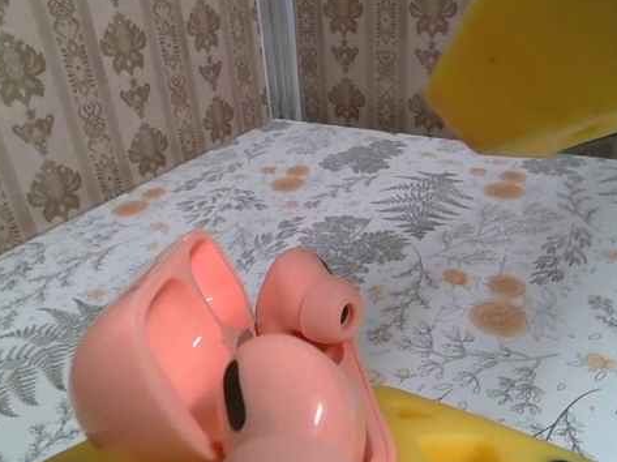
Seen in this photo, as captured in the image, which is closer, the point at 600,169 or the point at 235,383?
the point at 235,383

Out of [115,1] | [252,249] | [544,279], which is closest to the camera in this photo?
[544,279]

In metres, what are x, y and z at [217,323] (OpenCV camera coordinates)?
(-0.014, 0.014, 0.079)

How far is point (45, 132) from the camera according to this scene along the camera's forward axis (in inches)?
21.73

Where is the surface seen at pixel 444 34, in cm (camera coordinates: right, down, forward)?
(18.7, -27.1, 69.6)

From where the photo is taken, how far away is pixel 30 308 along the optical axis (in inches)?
16.36

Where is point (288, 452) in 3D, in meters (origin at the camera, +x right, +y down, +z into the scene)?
(-0.002, 0.023, 0.053)

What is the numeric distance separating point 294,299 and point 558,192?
0.513m

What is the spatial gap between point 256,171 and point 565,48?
576 mm

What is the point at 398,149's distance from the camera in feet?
2.212

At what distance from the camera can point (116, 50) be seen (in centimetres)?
60.6

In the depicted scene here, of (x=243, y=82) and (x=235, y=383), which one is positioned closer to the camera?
(x=235, y=383)

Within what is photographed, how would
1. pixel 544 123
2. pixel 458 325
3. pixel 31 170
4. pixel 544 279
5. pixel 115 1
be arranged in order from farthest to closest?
1. pixel 115 1
2. pixel 31 170
3. pixel 544 279
4. pixel 458 325
5. pixel 544 123

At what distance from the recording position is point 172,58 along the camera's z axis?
0.680 m

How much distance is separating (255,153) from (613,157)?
467 mm

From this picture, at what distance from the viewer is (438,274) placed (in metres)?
0.416

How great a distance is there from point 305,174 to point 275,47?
0.316 m

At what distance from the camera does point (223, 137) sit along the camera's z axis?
79.6 cm

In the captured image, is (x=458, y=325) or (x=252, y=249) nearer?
(x=458, y=325)

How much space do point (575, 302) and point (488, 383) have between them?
0.370 feet

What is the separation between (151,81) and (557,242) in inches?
20.39

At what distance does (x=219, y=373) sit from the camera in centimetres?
7.1

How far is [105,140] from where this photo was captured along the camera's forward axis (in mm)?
619
